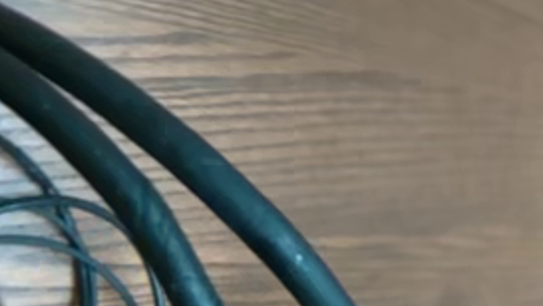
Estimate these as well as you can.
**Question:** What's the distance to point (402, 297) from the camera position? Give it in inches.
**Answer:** ~18.5 in

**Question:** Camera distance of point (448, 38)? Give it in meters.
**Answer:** ~0.535 m

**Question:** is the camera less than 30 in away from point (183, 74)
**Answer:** yes

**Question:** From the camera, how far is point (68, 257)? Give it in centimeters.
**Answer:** ~31.0 cm

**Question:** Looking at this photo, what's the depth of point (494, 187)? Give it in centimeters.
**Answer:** ~56.3 cm

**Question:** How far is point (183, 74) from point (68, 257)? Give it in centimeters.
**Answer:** ~11.7 cm

